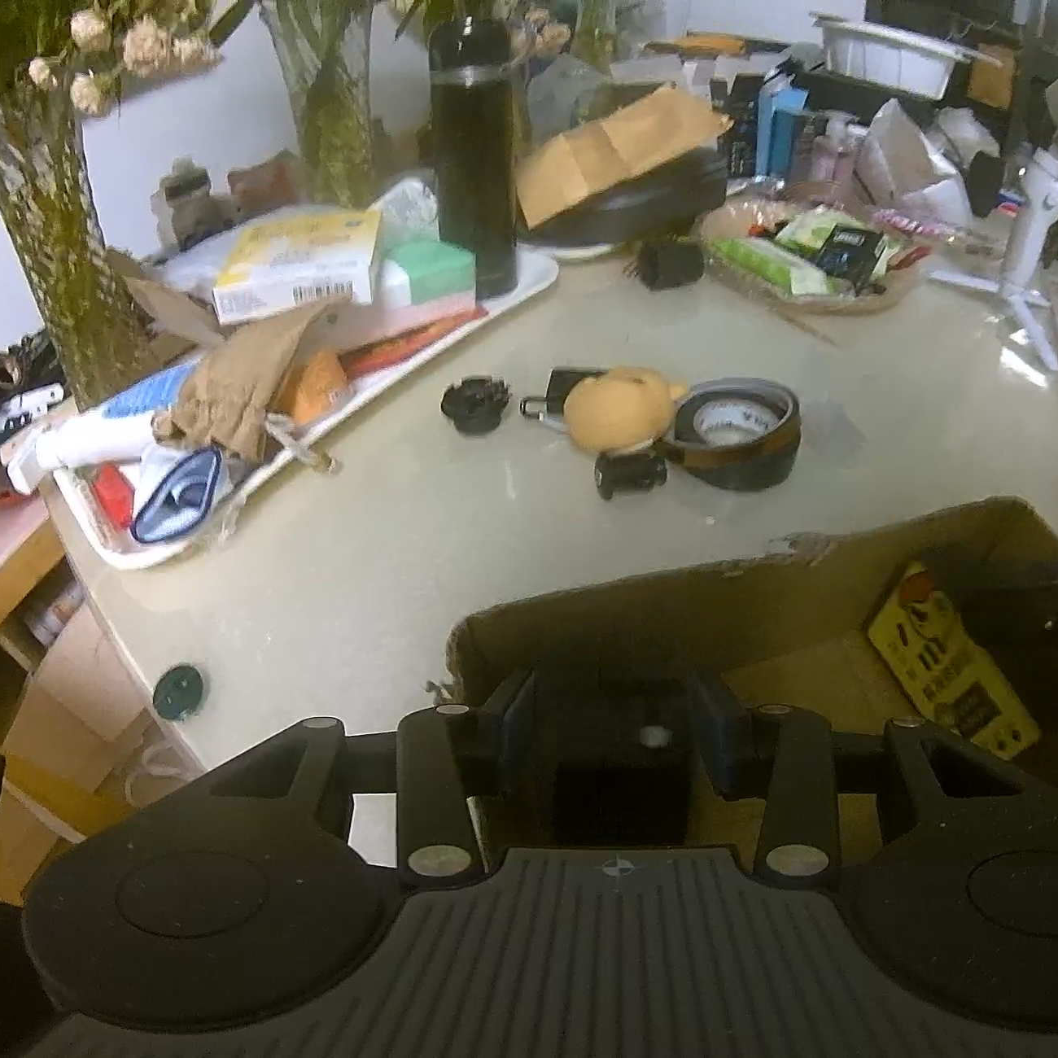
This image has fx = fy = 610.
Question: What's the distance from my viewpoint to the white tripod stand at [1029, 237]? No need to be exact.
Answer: It's about 45 centimeters away.

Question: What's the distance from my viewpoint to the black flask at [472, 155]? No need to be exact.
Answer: It's about 38 centimeters away.

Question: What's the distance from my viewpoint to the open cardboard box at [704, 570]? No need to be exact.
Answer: It's about 19 centimeters away.

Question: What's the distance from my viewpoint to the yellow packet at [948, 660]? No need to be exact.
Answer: It's about 21 centimeters away.

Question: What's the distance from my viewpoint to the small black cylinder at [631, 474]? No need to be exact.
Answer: It's about 31 centimeters away.

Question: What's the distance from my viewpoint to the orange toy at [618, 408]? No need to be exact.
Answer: It's about 29 centimeters away.

